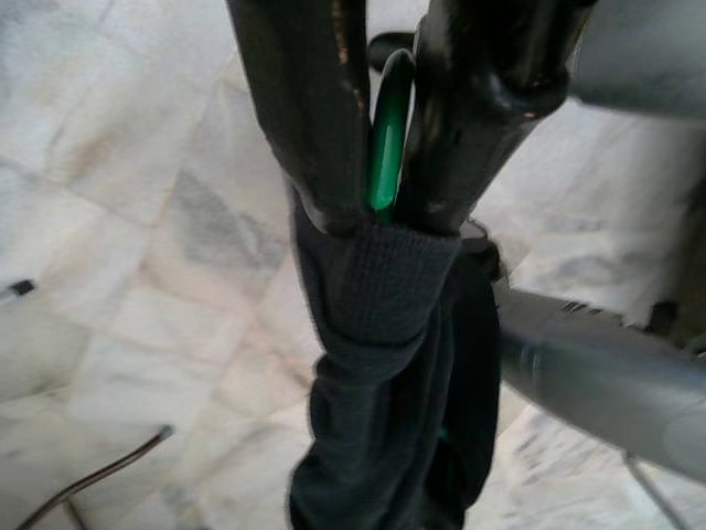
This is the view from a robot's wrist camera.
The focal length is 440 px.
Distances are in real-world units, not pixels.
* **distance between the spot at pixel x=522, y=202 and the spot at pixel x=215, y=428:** 33 in
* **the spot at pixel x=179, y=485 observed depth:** 43 in
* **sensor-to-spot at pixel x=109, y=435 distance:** 39 in
